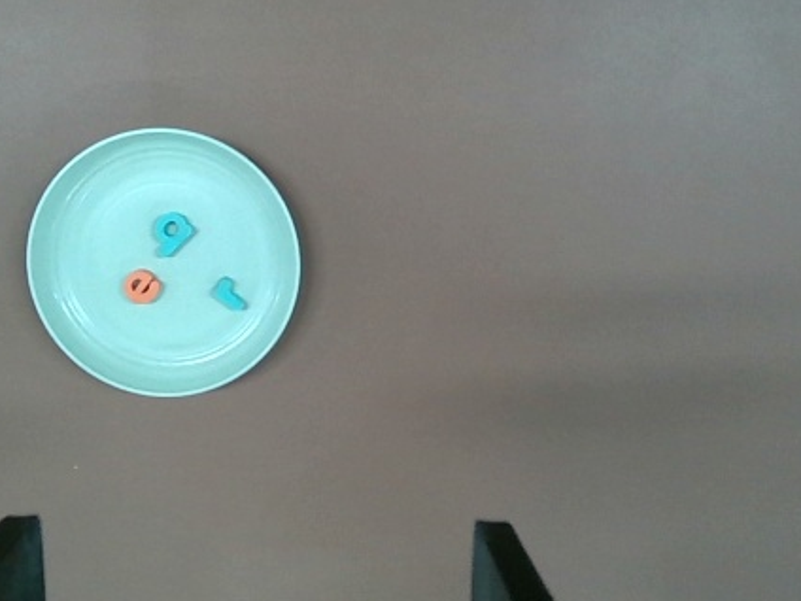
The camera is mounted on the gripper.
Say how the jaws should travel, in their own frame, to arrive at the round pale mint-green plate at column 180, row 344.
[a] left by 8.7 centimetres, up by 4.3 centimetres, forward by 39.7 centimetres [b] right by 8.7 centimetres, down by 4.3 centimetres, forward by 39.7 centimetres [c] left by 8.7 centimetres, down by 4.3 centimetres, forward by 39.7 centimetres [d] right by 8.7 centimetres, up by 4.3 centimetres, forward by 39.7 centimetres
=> [c]
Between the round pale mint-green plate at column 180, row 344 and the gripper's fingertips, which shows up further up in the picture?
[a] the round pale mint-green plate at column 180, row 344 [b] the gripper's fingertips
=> [a]
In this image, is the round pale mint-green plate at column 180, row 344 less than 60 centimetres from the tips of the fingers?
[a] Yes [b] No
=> [a]
